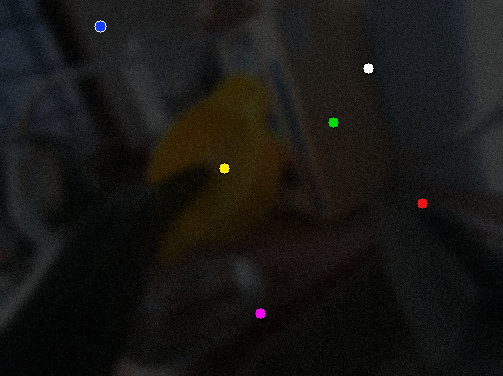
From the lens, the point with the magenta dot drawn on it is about 0.33 m away.
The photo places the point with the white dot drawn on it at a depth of 0.43 m.
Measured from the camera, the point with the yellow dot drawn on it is 0.27 m away.
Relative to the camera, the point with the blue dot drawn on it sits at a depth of 0.89 m.
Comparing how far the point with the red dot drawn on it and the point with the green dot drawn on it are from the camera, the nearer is the point with the red dot drawn on it.
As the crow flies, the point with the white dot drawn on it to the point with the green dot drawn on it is 0.11 m.
